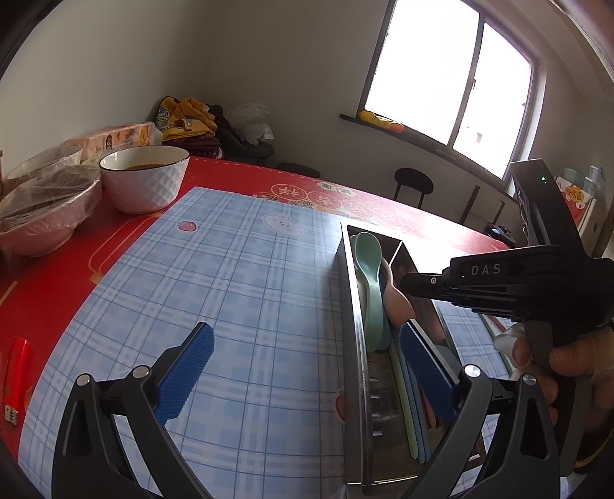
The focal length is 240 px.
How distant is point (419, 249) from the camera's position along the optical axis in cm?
39.2

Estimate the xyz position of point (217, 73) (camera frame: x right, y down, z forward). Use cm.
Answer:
(-46.5, -96.3, 90.9)

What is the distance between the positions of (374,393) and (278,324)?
9.8 cm

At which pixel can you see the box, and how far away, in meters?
[351,307], 0.178 meters

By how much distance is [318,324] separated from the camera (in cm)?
20.5

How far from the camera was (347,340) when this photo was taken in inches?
7.00

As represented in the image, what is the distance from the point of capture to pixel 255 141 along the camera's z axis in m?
0.937

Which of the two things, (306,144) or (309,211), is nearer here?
(309,211)

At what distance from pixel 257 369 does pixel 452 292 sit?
0.151 metres

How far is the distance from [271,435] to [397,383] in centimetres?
11.1

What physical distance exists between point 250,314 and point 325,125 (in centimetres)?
117.5

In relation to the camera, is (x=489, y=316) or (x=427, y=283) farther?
(x=489, y=316)

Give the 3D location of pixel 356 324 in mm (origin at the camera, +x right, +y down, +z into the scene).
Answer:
(36, 48, 160)

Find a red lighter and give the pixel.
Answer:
(17, 368)

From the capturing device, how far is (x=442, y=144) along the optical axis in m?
1.231

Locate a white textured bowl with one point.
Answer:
(143, 177)

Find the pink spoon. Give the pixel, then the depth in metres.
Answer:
[399,303], 0.203 metres

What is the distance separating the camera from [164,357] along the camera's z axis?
69 millimetres

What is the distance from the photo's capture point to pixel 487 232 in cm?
118.2

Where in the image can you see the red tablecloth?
(57, 276)

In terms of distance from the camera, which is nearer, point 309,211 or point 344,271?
point 344,271

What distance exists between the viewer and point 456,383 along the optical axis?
0.059 m
